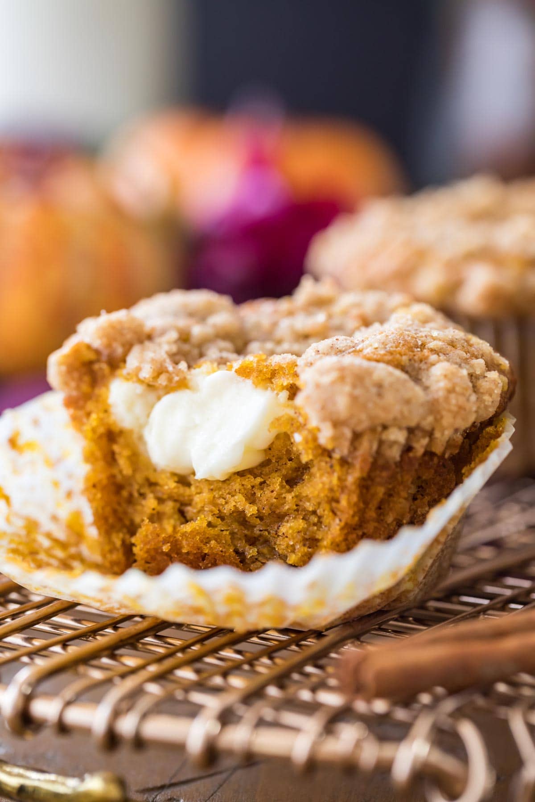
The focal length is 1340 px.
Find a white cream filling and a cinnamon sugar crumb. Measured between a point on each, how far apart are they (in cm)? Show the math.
White cream filling: pixel (201, 422), depth ≈ 20.7 cm
Cinnamon sugar crumb: pixel (322, 352), depth ≈ 20.3 cm
Gap in the image plane ≈ 2.1 cm
Depth gap = 20.7 − 20.3 = 0.4 cm
Total distance = √(gap in the image plane² + depth gap²) = √(2.1² + 0.4²) = 2.1 cm
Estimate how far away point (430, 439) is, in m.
0.20
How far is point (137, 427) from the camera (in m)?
0.21
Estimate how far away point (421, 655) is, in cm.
16.7
